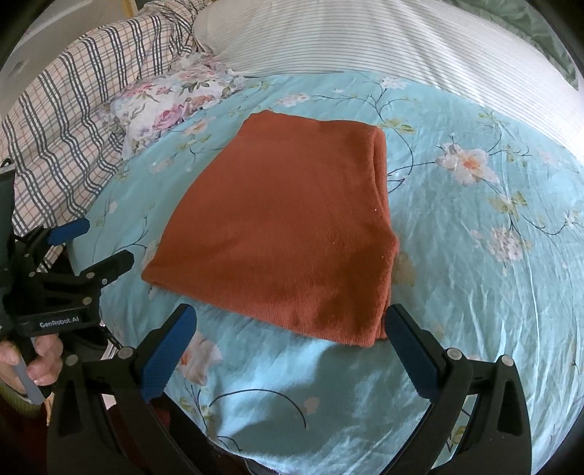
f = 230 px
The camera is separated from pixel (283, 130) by 31.4 centimeters.
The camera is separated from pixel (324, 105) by 39.1 centimeters.
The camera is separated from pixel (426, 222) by 20.4 centimeters.
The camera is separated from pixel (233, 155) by 28.3 centimeters.
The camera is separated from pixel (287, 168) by 24.3 centimeters.
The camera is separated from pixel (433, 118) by 31.0 centimeters.
